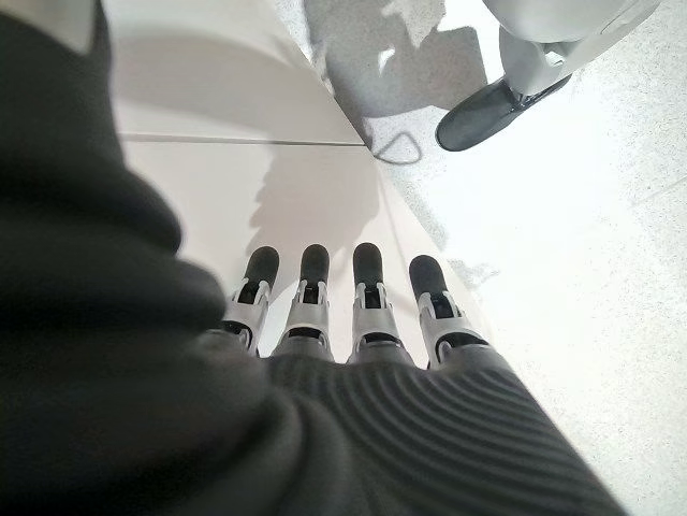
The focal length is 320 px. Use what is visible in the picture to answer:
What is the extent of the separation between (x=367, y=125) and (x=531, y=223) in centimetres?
28.5

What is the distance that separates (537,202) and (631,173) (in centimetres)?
11.1

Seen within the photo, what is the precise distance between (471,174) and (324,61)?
28.1 centimetres

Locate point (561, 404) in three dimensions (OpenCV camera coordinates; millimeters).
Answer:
(407, 236, 524)

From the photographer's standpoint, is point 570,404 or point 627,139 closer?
point 627,139

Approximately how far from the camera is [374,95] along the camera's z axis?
48.2 cm

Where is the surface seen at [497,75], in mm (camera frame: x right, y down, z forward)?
(245, -252, 428)

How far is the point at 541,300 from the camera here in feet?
1.611

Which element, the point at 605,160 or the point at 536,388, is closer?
the point at 605,160

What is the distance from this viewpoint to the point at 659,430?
19.11 inches

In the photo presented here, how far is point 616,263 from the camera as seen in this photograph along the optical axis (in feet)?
1.454

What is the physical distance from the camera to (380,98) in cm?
48.1

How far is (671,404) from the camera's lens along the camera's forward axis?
46.8cm

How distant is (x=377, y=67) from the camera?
46.9 cm

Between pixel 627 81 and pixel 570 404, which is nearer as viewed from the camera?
pixel 627 81

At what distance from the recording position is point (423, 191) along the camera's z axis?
50.3 centimetres

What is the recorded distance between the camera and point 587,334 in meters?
0.482

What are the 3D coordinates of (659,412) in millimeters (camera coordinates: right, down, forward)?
(534, 233, 477)

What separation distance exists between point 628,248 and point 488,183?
204mm

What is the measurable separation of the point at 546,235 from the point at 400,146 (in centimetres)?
25.0

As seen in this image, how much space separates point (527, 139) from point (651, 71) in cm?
15.0
